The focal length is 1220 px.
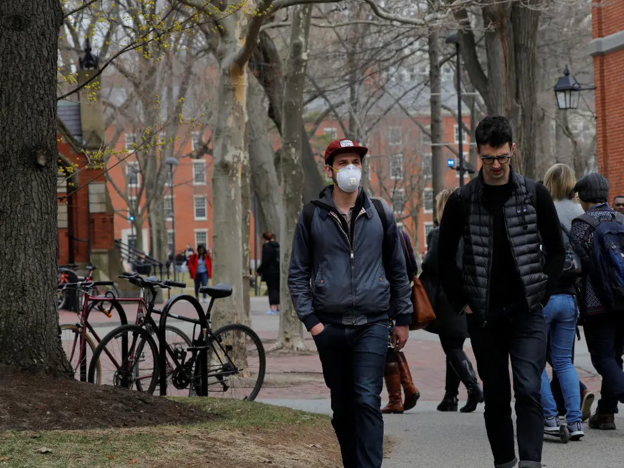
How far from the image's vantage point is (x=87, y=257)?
125ft

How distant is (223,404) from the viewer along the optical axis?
32.9 feet

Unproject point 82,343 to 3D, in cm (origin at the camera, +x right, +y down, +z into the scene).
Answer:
(-214, 102, 1139)

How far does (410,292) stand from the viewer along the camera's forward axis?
723 centimetres

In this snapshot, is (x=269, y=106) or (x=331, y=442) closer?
(x=331, y=442)

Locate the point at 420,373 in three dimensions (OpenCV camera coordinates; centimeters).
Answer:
(136, 174, 1526)

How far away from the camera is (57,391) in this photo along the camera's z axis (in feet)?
26.9

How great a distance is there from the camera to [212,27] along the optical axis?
1639 centimetres

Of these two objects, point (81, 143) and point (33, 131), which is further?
point (81, 143)

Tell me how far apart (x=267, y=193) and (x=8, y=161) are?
18.3 meters

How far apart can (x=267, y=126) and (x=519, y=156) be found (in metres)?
8.60

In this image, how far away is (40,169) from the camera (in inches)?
338

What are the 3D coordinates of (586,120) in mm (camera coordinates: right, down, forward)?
(13542, -5591, 60246)

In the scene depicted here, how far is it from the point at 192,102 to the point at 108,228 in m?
7.73

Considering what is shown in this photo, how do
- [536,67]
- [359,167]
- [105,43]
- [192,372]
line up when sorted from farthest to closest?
[105,43]
[536,67]
[192,372]
[359,167]

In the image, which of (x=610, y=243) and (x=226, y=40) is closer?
(x=610, y=243)

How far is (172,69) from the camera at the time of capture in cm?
3926

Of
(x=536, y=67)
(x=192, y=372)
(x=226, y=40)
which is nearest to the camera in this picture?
(x=192, y=372)

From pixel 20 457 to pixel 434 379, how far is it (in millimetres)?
8431

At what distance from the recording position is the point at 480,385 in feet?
38.8

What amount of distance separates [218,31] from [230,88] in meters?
0.97

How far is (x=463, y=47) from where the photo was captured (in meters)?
28.1

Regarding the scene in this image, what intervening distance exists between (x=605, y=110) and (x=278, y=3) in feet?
59.9
